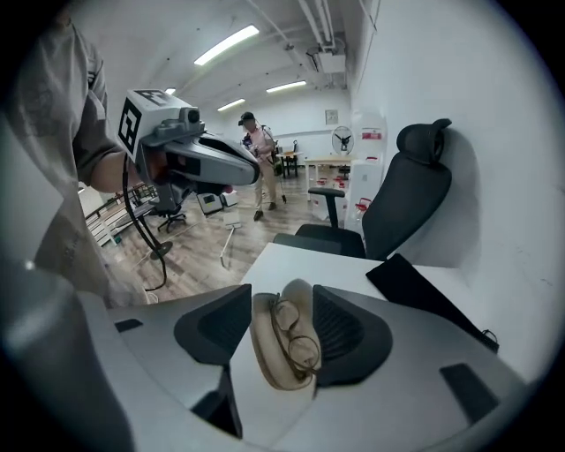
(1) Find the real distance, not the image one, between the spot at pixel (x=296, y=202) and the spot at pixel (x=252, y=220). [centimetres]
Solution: ~96.1 centimetres
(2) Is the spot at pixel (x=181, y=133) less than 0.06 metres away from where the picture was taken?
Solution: no
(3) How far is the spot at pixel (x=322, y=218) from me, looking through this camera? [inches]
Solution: Roughly 79.0 inches from the viewpoint.
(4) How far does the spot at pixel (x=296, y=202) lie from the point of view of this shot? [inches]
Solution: 102.6 inches from the camera.
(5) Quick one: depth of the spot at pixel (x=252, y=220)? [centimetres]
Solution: I'd say 213.1 centimetres.
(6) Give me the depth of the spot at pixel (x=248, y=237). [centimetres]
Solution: I'd estimate 174.1 centimetres.
